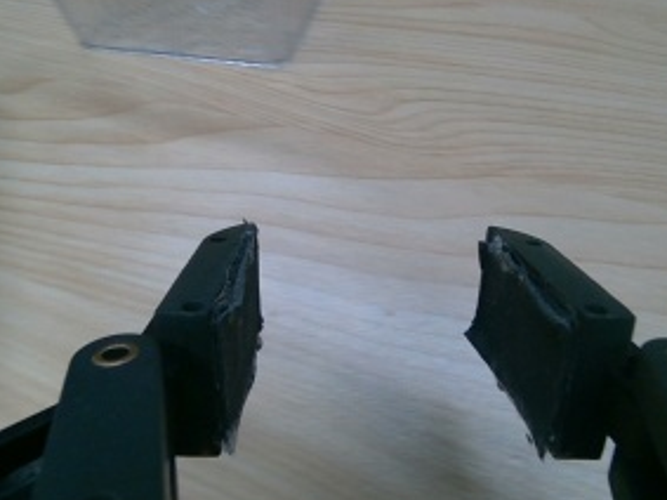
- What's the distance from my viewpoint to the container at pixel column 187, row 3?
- The camera is 0.195 m from the container at pixel column 187, row 3.
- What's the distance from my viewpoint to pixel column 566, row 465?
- The camera is 0.122 m from pixel column 566, row 465.
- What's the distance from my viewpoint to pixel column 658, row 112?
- The camera is 0.182 m from pixel column 658, row 112.
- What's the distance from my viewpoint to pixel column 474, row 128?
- The camera is 0.184 m from pixel column 474, row 128.
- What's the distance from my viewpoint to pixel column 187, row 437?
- The camera is 0.078 m from pixel column 187, row 437.
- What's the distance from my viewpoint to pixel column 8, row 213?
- The camera is 0.177 m from pixel column 8, row 213.
